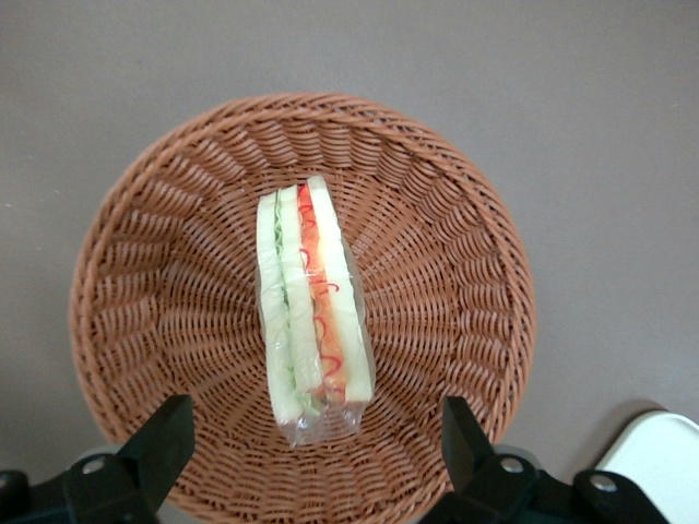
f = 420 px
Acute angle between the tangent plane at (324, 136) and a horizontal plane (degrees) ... 56
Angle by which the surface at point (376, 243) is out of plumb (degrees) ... 84
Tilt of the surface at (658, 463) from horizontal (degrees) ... 1
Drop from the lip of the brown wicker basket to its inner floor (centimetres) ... 4.6
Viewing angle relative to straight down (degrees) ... 6
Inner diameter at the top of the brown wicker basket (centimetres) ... 26.7
